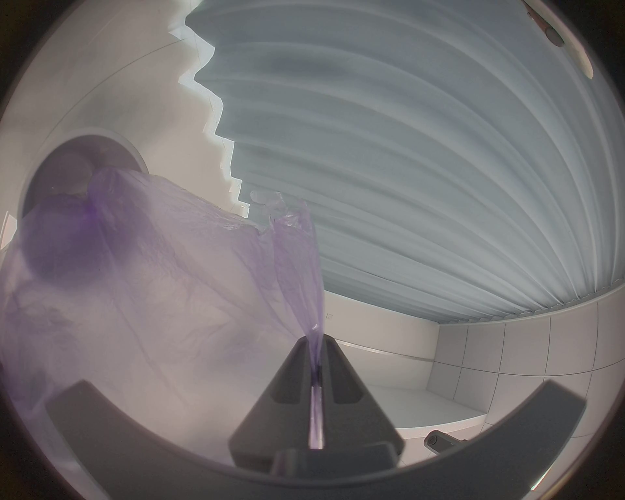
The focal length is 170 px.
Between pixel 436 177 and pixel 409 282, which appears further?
pixel 409 282

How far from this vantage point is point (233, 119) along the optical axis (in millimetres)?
437

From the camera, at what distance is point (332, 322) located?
2.21 meters

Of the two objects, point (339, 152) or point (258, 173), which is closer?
point (339, 152)

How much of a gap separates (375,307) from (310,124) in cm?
238.9

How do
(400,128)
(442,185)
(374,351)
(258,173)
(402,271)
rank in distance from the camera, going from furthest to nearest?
(374,351)
(402,271)
(258,173)
(442,185)
(400,128)

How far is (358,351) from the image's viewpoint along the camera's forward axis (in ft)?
6.83

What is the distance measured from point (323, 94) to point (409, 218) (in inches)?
22.06

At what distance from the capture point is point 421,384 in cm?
186.0

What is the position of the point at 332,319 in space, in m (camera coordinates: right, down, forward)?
(0.268, 0.969, 2.220)

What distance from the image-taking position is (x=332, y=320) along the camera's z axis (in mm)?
2219

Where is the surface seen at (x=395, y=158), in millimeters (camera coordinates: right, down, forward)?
(256, -281, 447)

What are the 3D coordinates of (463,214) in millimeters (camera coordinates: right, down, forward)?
(553, -132, 483)

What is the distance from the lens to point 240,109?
41.9 cm

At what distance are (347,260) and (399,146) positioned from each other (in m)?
0.87

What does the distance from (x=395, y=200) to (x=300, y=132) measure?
43.1 cm

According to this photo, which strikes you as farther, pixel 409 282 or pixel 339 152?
pixel 409 282

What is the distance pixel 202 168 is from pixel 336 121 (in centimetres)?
54.5

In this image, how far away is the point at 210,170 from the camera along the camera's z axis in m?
0.62

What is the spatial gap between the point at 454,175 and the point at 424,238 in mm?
363

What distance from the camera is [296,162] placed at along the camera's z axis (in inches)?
23.78

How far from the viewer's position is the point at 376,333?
2.15 metres

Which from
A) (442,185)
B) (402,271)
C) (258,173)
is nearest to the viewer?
(442,185)
